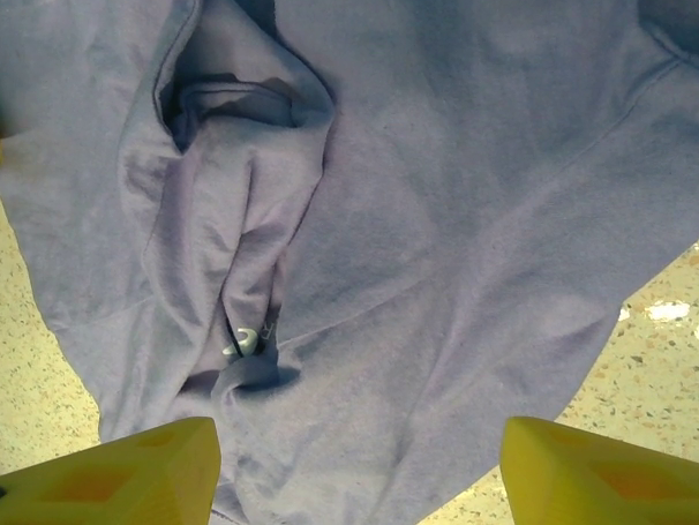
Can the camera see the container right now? no
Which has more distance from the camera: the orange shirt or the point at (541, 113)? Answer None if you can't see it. None
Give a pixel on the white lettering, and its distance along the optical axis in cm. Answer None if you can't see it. (245, 342), 22.0 cm
